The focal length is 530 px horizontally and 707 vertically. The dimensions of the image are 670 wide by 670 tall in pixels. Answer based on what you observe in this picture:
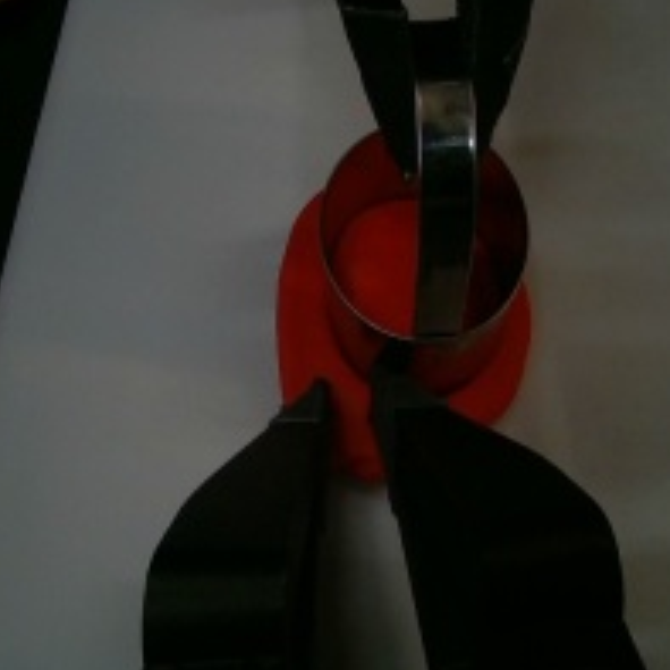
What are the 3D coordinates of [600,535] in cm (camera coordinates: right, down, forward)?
(3.7, 2.1, 7.3)

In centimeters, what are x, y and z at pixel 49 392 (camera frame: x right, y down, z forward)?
(-8.3, 1.3, 15.5)

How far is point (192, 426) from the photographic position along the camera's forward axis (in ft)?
0.491

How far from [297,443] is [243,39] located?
146mm

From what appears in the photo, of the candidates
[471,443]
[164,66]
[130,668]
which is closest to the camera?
[471,443]

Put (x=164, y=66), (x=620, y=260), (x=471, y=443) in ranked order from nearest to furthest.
1. (x=471, y=443)
2. (x=620, y=260)
3. (x=164, y=66)

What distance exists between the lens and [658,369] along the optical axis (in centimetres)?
14.9

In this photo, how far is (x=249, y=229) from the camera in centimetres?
17.3

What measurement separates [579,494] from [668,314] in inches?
3.95

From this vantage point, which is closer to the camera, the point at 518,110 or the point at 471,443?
the point at 471,443

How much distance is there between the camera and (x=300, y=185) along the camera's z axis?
0.584 ft

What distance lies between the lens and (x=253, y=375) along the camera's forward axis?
15.4 cm

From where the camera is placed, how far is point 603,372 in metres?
0.149

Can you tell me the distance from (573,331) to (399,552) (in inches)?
2.79

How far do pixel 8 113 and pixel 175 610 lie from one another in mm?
186

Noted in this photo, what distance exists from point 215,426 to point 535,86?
143mm

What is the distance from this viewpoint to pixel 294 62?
19.9 cm

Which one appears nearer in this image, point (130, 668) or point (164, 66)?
point (130, 668)

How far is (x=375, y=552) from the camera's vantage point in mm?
133

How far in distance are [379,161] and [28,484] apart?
0.117 m

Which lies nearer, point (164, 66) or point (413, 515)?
point (413, 515)

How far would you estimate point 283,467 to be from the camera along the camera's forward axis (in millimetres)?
96

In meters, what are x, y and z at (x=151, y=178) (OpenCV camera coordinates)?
(-0.063, -0.040, 0.182)
